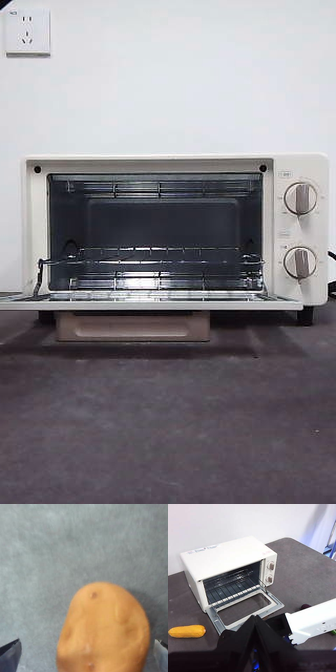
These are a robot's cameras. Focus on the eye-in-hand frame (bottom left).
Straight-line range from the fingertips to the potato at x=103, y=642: 0.7 inches.
